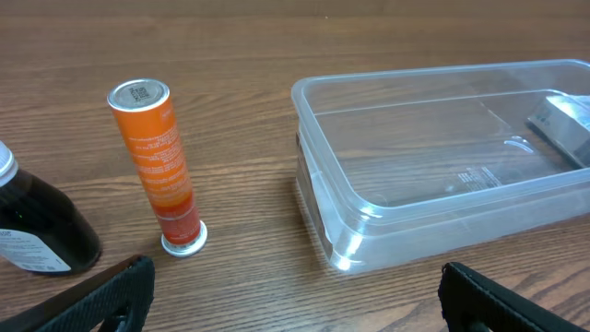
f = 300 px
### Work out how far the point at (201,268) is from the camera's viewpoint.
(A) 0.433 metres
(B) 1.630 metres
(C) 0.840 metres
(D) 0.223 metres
(D)

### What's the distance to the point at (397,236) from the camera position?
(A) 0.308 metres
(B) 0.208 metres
(B)

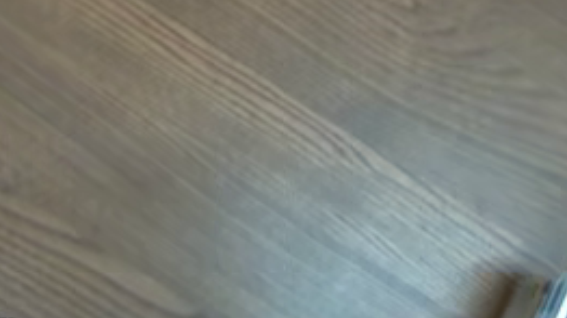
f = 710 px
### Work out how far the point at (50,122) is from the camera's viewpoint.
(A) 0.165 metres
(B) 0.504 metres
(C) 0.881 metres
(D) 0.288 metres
(B)

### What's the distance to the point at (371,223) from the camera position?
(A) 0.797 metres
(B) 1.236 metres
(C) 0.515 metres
(C)

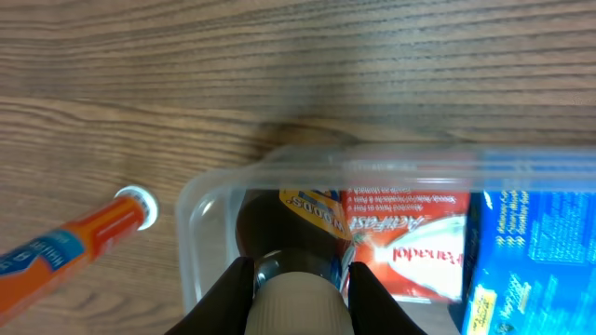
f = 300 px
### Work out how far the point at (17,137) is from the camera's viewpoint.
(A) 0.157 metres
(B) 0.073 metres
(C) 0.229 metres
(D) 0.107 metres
(C)

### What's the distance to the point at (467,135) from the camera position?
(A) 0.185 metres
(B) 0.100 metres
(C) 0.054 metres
(A)

